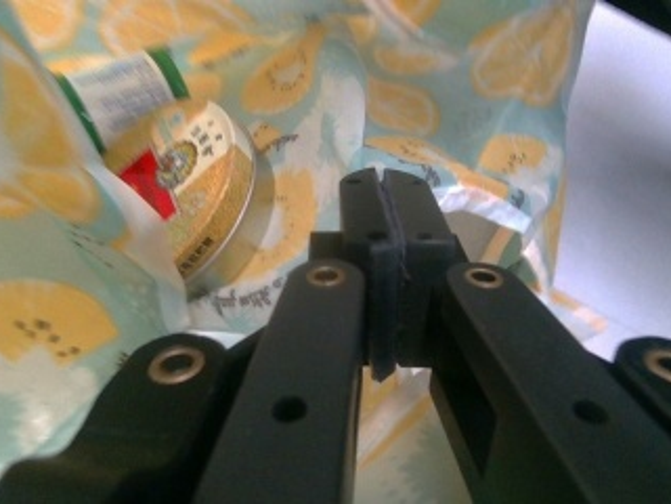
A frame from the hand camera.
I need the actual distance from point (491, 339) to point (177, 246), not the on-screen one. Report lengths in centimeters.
approx. 12.7 centimeters
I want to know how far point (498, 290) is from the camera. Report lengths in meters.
approx. 0.080 meters
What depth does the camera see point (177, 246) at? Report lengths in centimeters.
approx. 16.4 centimeters
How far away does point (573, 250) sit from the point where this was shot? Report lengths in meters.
approx. 0.239 meters
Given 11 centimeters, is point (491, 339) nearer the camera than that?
yes
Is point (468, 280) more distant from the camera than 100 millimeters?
no
